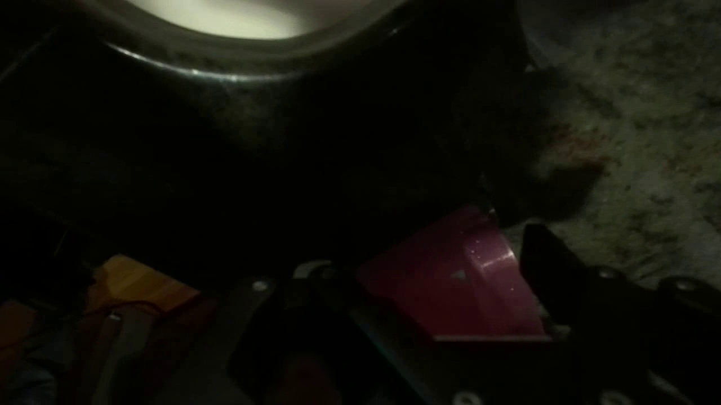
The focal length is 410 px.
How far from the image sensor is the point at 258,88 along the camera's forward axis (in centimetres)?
13.7

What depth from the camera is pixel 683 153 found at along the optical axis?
173 mm

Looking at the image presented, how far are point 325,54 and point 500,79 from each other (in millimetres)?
60

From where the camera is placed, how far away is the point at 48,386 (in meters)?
1.366

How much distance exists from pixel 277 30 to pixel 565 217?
0.153 meters

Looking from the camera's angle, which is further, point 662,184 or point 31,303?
point 31,303

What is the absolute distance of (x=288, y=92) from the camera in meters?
0.139

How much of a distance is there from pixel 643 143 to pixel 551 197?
0.040 meters

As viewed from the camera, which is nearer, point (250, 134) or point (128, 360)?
point (250, 134)

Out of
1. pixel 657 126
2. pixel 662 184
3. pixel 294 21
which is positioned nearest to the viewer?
pixel 294 21

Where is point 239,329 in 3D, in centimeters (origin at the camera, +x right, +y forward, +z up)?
(-2.9, 9.6, -2.9)

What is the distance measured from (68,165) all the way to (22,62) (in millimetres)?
40

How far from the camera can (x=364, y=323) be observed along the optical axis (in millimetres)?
92

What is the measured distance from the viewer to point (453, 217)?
18.5 centimetres

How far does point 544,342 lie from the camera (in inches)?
3.80

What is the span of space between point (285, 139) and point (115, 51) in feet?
0.190

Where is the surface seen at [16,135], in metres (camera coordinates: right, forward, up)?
(-0.118, 0.140, 0.023)

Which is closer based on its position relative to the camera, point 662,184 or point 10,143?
point 10,143

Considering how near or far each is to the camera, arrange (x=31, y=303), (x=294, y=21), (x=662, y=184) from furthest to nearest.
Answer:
(x=31, y=303) → (x=662, y=184) → (x=294, y=21)

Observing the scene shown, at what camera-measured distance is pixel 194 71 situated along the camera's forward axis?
5.18 inches

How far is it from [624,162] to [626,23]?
0.210 ft

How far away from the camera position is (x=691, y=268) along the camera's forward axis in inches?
9.43

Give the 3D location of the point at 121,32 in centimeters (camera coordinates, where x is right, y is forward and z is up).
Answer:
(-7.3, 12.4, 5.2)
